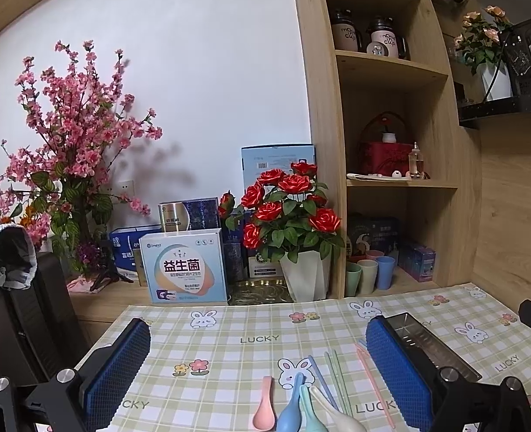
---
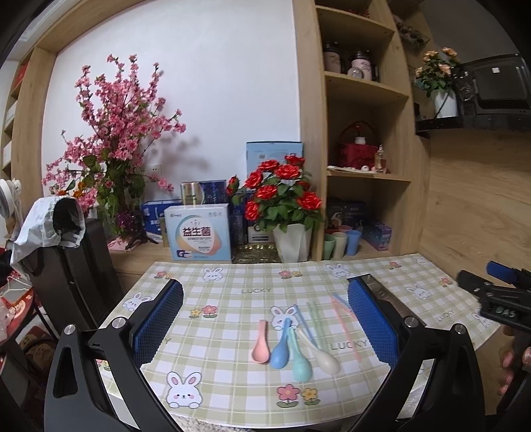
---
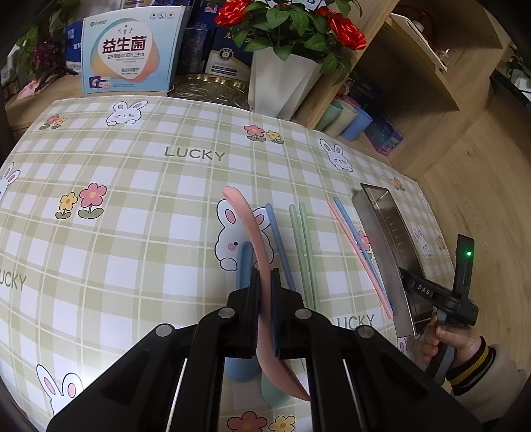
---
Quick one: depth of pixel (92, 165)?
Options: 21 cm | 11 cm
21 cm
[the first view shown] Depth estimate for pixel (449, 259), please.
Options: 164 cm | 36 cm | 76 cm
76 cm
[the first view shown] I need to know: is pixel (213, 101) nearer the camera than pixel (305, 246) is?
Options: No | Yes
No
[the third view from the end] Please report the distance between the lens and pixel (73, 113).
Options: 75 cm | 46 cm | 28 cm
75 cm
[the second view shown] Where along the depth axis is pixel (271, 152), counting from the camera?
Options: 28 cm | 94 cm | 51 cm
94 cm
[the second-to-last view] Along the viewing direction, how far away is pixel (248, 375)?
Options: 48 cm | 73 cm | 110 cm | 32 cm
32 cm
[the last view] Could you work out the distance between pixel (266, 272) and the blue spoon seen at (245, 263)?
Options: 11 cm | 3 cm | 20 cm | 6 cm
11 cm
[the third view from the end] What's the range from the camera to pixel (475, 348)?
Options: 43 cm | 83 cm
43 cm
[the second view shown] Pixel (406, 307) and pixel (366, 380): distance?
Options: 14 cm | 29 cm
29 cm
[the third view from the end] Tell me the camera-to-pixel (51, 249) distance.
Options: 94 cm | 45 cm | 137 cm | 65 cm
94 cm
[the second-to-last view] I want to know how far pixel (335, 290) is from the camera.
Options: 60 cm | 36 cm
60 cm
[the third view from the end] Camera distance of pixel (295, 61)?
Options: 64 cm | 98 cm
98 cm
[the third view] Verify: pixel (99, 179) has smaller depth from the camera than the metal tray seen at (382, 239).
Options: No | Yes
Yes
